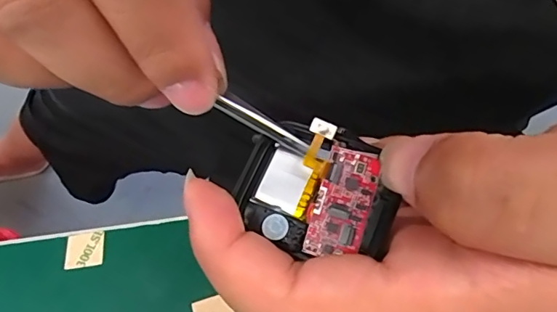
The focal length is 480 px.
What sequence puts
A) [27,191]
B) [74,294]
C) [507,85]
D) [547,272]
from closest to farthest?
[547,272], [74,294], [507,85], [27,191]

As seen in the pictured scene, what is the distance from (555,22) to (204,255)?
151 millimetres

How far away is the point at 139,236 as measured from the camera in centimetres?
20.2

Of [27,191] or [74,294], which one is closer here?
[74,294]

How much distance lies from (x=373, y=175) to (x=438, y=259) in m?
0.03

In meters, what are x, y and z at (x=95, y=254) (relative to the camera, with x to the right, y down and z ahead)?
(-0.075, 0.041, 0.197)

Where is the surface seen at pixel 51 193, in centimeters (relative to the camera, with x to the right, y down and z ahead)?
(-50.6, 8.4, 107.0)

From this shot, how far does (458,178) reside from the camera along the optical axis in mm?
96

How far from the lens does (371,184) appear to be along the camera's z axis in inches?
4.97

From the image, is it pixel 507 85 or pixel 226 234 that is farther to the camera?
pixel 507 85

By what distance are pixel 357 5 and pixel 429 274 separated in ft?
0.55

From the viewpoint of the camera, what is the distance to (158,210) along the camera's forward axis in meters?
1.07

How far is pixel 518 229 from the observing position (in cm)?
9.2

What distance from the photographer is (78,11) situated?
0.340 feet

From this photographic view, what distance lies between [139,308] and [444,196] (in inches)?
5.27

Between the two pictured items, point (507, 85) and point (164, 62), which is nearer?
point (164, 62)

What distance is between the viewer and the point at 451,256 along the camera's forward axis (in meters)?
0.10

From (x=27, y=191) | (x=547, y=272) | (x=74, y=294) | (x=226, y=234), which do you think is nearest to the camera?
(x=547, y=272)

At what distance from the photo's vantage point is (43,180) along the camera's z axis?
3.533 ft

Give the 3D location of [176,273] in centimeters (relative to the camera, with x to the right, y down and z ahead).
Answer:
(-4.1, 4.7, 19.2)

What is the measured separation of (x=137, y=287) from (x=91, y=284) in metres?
0.02

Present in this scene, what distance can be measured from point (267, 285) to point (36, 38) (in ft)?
0.24

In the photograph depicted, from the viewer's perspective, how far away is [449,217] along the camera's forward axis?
0.10 m
